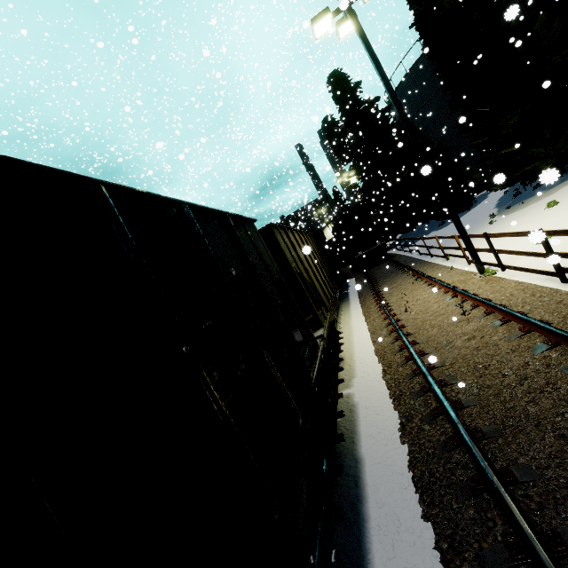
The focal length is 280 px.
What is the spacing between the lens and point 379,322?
10.0 m

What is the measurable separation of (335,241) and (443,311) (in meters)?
30.9

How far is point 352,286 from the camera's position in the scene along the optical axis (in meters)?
20.7

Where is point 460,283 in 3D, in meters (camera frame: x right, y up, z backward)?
(5.89, 0.01, -9.49)

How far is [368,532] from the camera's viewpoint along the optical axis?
326 cm

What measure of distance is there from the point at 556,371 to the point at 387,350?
3.78m

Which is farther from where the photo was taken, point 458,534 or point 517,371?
point 517,371

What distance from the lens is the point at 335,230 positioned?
95.9 ft

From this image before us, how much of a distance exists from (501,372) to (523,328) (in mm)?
1284

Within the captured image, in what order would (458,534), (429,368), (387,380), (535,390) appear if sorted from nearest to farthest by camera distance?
(458,534) → (535,390) → (429,368) → (387,380)

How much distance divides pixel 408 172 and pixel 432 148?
3.39m

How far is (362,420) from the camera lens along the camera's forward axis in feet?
17.3

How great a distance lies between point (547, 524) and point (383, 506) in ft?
5.21

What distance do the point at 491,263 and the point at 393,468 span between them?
28.1 ft

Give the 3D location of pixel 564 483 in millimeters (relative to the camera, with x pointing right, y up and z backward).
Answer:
(2729, -1942, -2768)

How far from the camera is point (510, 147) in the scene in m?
12.9

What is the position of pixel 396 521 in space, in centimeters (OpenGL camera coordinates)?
(129, -272, -326)

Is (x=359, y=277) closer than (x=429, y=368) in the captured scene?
No

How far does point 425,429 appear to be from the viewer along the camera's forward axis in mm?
4348

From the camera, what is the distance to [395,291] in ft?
42.3

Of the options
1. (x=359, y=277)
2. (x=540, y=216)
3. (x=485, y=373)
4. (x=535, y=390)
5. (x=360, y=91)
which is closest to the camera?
(x=535, y=390)

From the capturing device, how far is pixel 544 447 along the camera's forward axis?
318 cm

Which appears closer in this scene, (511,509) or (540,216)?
(511,509)
